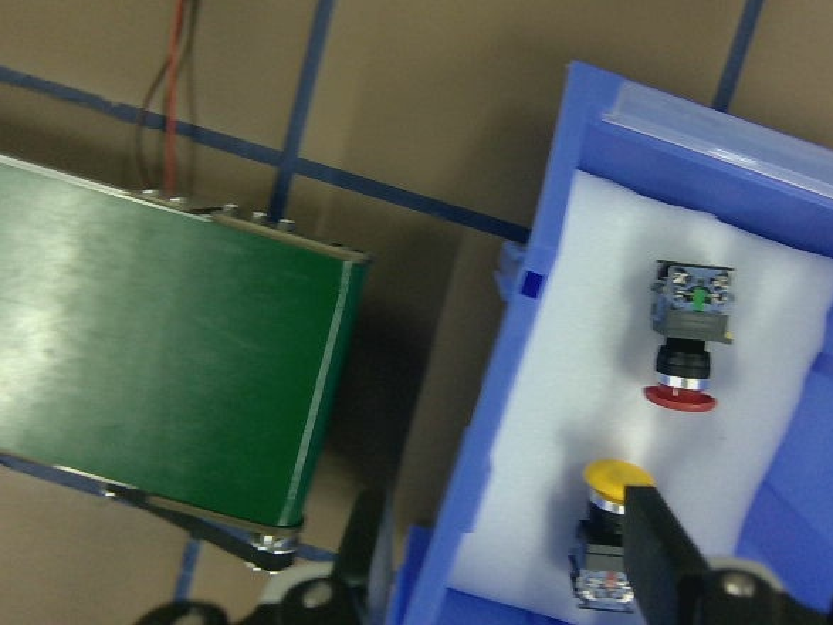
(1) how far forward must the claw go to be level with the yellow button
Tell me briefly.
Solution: 20.0 centimetres ahead.
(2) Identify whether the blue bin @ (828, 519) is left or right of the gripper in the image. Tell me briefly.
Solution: Should be right.
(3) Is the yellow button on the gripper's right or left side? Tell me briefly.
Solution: Confirmed: right.
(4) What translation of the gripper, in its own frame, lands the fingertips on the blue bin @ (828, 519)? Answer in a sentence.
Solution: Move the gripper 17.3 centimetres right, 7.8 centimetres down and 16.2 centimetres forward.
